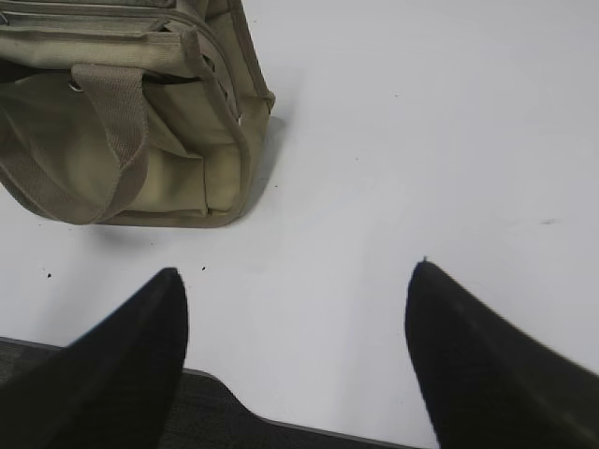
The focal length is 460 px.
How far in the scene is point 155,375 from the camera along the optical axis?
0.10m

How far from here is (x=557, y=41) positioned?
20.19 inches

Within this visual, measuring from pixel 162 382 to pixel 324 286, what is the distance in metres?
0.27

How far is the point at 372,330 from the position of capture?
343 mm

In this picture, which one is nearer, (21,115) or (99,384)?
(99,384)

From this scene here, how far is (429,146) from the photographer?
0.45 meters

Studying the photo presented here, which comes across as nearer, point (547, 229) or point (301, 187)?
point (547, 229)

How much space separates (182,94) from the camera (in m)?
0.31

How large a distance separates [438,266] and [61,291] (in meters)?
0.32

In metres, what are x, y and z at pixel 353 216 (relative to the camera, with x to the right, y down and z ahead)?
(0.046, 0.008, 0.408)

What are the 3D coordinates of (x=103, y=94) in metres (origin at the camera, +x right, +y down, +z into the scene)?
(-0.129, -0.074, 0.300)

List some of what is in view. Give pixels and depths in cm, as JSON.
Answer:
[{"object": "bag", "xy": [123, 112], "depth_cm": 30.7}]

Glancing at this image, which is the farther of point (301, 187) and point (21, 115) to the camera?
point (301, 187)

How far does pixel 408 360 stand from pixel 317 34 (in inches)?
16.55

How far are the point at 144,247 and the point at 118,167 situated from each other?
0.11 m

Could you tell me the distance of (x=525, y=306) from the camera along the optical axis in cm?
33.9

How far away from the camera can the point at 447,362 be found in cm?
9.3

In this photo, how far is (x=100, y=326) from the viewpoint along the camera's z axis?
0.09m
